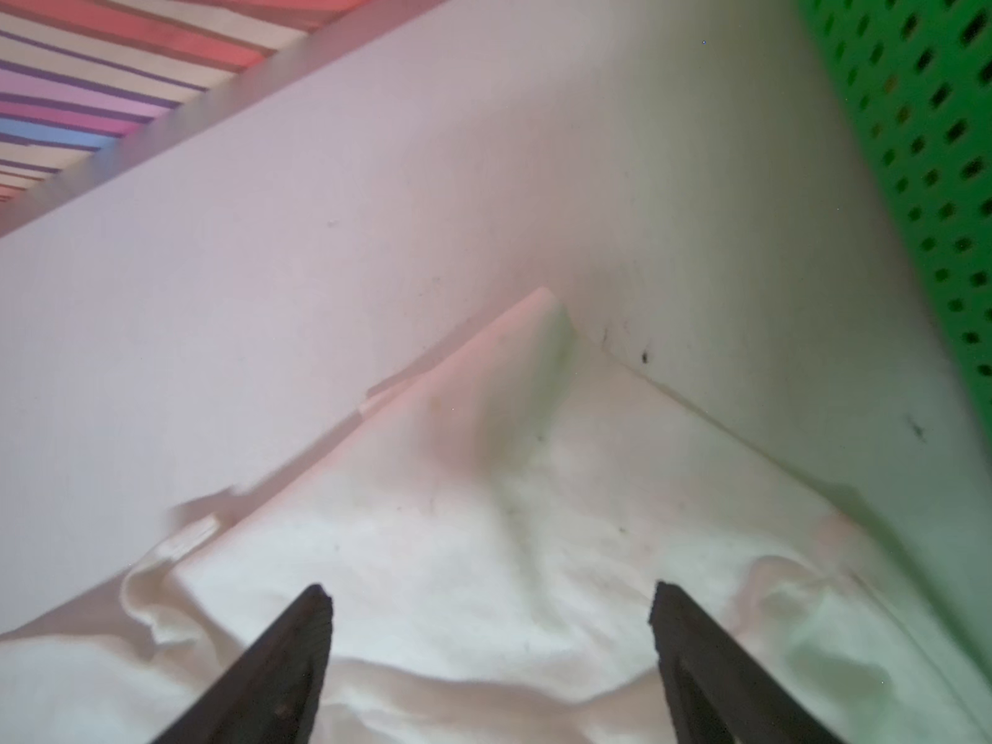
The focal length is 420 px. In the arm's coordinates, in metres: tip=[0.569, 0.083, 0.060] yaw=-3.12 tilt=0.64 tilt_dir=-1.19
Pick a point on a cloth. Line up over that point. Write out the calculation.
Cloth: at (525, 487)
Spot straight below the gripper: (515, 554)
Gap right in the picture: about 0.003 m
Gap up in the picture: about 0.020 m
Picture right, in the arm's axes = (cos(yaw), sin(yaw)) = (cos(-3.12), sin(-3.12)) = (-1.000, -0.022)
Picture up, in the arm's axes = (-sin(yaw), cos(yaw)) = (0.022, -1.000)
Move = gap right * picture right + gap up * picture up = 0.003 * (-1.000, -0.022) + 0.020 * (0.022, -1.000) = (-0.003, -0.020) m
Goal = tip + move = (0.569, 0.083) + (-0.003, -0.020) = (0.566, 0.063) m
Distance to move = sqrt((-0.003)^2 + (-0.020)^2) = 0.02022 m
Already lined up (within 0.02 m)? 0.02022 >= 0.02, so no
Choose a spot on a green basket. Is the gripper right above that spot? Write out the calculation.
Green basket: at (971, 84)
Spot straight below the gripper: (515, 554)
Gap right in the picture: about 0.091 m
Gap up in the picture: about 0.093 m
Picture right, in the arm's axes = (cos(yaw), sin(yaw)) = (cos(-3.12), sin(-3.12)) = (-1.000, -0.022)
Picture up, in the arm's axes = (-sin(yaw), cos(yaw)) = (0.022, -1.000)
Move = gap right * picture right + gap up * picture up = 0.091 * (-1.000, -0.022) + 0.093 * (0.022, -1.000) = (-0.089, -0.095) m
Goal = tip + move = (0.569, 0.083) + (-0.089, -0.095) = (0.480, -0.012) m
Distance to move = sqrt((-0.089)^2 + (-0.095)^2) = 0.130 m
Lined up (within 0.02 m)? 0.130 >= 0.02, so no
